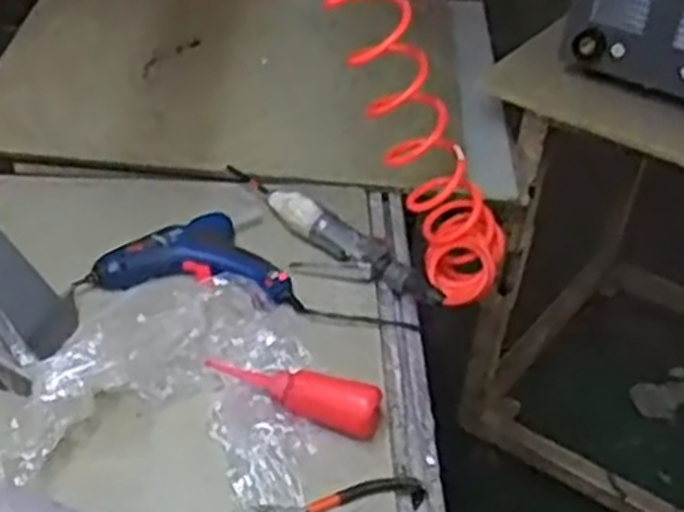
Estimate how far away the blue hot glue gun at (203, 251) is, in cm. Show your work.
Endpoints: (71, 285), (303, 309)
Actual size ≈ 26.3 cm
Apparent size = √((303 − 71)² + (309 − 285)²) = 233 px
Focal length ≈ 950 px
Distance = focal length × actual size ÷ apparent size = 950 × 26.3 ÷ 233 = 107.2 cm
